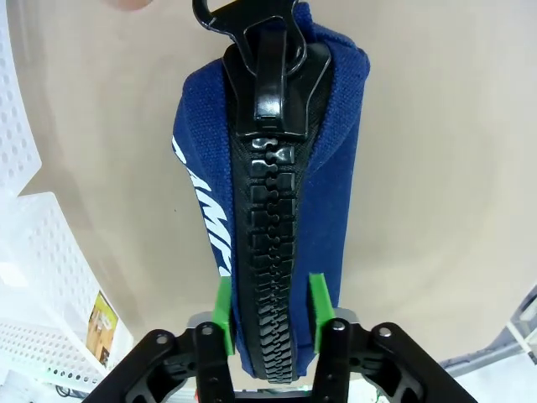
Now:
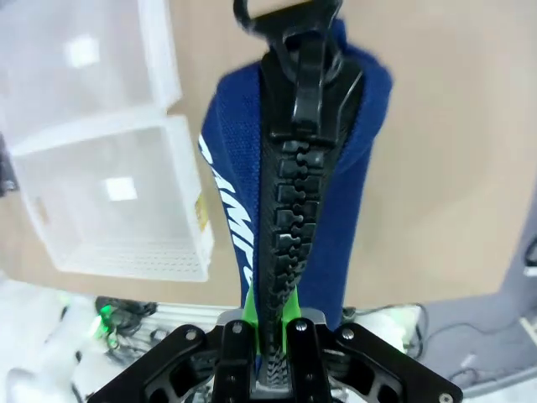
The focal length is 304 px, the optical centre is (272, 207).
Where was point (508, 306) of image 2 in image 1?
hidden
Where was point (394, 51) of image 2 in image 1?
[407, 68]
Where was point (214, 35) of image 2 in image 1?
[65, 55]
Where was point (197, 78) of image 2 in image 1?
[53, 133]
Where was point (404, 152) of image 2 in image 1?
[404, 232]
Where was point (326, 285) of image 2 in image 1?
moved
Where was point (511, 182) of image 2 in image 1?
[533, 246]
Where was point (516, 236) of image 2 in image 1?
[523, 296]
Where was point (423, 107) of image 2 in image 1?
[443, 164]
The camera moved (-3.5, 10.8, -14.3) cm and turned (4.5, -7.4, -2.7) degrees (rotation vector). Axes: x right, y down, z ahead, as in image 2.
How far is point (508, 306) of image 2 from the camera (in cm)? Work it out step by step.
Match in image 1: hidden, so can't triangulate
Estimated depth ≈ 163.2 cm
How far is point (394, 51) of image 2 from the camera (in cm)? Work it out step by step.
Match in image 1: (407, 68)
Lens distortion: too large to triangulate
Estimated depth ≈ 28.7 cm
